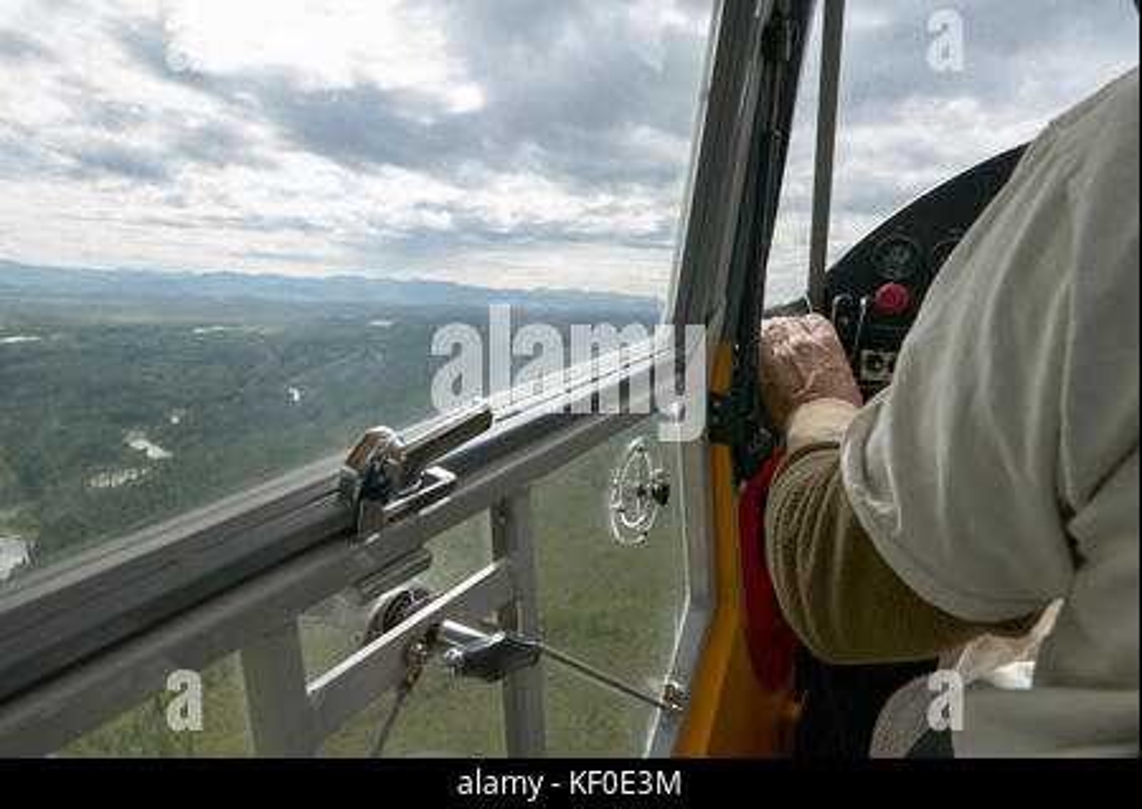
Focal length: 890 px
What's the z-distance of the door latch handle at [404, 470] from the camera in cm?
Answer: Its depth is about 51.6 centimetres.
